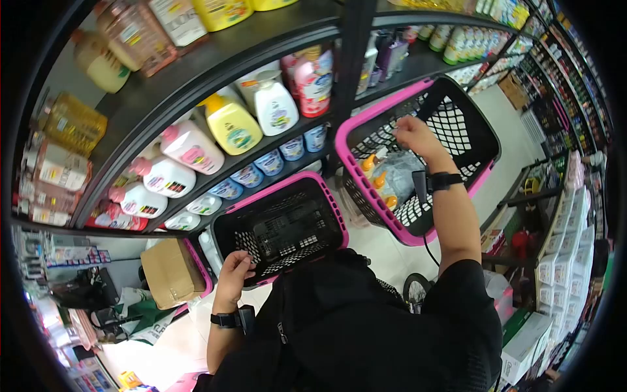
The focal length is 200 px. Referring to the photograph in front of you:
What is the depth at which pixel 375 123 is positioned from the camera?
0.594 metres

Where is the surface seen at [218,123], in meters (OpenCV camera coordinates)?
(-0.215, -0.156, 0.395)

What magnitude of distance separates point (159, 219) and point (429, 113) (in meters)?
1.110

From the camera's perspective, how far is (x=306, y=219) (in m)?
1.274

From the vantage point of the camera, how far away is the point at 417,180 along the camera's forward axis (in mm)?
385

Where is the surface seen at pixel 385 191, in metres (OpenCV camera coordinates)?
(0.322, -0.003, 0.877)

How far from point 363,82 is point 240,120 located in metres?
0.382

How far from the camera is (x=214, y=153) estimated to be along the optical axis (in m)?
0.504

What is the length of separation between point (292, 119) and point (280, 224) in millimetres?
823

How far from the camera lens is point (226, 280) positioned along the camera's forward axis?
375 mm

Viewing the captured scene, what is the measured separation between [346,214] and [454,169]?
98.2 cm

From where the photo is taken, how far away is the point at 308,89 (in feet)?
1.459

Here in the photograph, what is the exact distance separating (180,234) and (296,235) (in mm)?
708

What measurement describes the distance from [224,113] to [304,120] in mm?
262

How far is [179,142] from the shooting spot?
0.360 metres

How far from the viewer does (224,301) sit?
353 mm

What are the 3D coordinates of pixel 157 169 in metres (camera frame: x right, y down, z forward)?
(-0.397, -0.058, 0.392)

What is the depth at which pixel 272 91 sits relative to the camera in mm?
411
